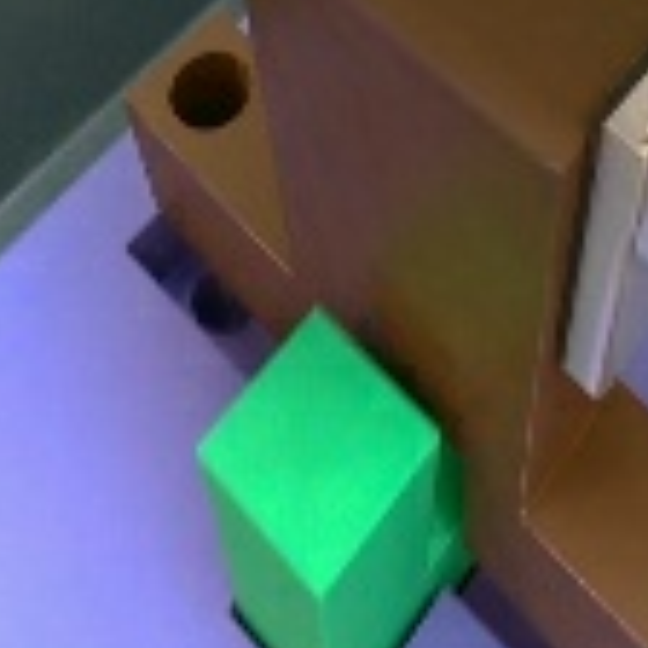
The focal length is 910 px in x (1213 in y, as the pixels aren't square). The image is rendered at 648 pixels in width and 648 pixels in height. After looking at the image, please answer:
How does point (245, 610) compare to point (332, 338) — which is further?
point (245, 610)

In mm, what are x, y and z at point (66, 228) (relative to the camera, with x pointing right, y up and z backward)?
(-68, 19, -246)

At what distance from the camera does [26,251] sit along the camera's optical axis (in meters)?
0.244

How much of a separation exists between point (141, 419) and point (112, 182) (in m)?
0.058

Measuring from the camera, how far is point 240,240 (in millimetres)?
203

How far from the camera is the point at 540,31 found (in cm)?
11.2

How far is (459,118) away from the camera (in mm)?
112

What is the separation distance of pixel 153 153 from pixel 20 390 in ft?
0.177

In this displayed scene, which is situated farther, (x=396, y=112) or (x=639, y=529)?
(x=639, y=529)

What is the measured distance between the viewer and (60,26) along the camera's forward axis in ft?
1.048

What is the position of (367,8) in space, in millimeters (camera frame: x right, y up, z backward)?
(6, 31, -118)

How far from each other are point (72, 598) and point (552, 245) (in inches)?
5.25

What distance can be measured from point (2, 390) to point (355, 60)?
0.441ft

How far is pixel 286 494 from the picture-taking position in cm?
15.0

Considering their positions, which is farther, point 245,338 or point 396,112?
point 245,338

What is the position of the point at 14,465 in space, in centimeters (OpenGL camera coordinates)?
(-7.2, -2.5, -21.6)

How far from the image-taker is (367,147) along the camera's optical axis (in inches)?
5.31

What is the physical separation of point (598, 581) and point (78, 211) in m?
0.158

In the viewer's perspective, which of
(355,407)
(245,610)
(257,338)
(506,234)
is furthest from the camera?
(257,338)

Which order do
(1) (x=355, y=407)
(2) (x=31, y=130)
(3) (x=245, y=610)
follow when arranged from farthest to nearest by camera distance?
(2) (x=31, y=130) > (3) (x=245, y=610) > (1) (x=355, y=407)

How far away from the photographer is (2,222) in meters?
0.318

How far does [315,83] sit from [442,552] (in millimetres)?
85

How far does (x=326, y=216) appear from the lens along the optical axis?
15.9cm
